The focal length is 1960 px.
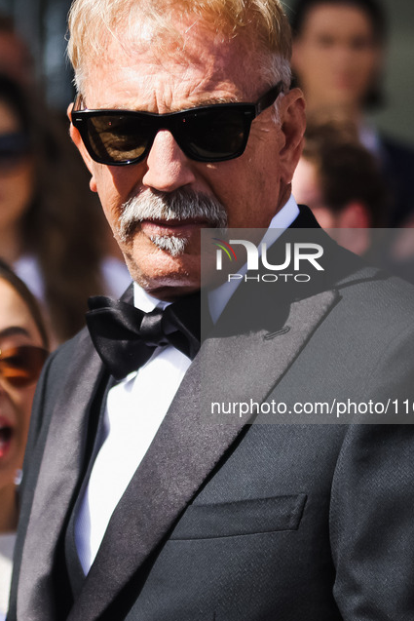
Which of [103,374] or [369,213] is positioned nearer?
[103,374]

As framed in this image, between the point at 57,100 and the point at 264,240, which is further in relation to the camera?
the point at 57,100

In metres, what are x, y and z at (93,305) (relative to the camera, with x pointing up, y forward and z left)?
(0.01, 3.65, 0.21)

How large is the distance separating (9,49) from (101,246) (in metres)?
0.89

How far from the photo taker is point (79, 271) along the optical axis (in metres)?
7.08

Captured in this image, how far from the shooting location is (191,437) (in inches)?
119

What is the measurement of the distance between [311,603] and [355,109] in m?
5.56

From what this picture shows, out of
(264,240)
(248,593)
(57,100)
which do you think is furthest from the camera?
(57,100)

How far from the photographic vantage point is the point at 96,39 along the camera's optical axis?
128 inches

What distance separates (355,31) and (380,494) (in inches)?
226

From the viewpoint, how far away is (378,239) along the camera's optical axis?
23.6 ft

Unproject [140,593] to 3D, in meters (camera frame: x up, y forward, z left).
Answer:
(-0.43, 2.97, 0.10)

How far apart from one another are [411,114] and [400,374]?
6.73 meters

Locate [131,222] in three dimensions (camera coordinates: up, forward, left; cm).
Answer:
(15, 325, 12)

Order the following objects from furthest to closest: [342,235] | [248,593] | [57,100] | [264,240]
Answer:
1. [57,100]
2. [342,235]
3. [264,240]
4. [248,593]

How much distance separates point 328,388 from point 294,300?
1.06 feet

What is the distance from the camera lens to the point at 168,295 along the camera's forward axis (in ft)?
11.0

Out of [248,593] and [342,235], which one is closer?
[248,593]

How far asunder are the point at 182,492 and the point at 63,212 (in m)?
4.33

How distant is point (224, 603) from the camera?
279 cm

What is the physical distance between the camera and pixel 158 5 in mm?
3158

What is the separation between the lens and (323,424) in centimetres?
282

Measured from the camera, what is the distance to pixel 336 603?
2788mm
